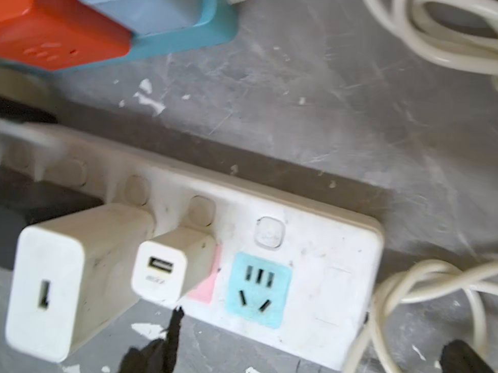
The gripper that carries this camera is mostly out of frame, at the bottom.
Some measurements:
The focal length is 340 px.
[request] Compared with the jaws, is the plug located at (173, 264) on the left or the right?
[reply] Left.
[request] If the gripper moves 4 centimeters in the direction it points, is it still short of the plug located at (173, 264), or not?
[reply] Yes.
